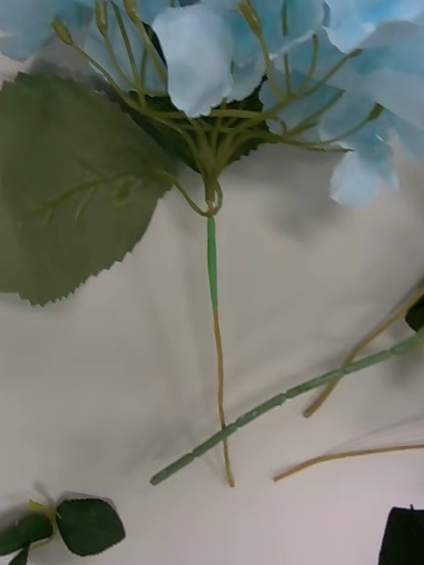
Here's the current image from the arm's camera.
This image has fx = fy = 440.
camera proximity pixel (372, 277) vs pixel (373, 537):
pixel (372, 277)
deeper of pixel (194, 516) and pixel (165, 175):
pixel (194, 516)
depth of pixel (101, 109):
18.3 cm
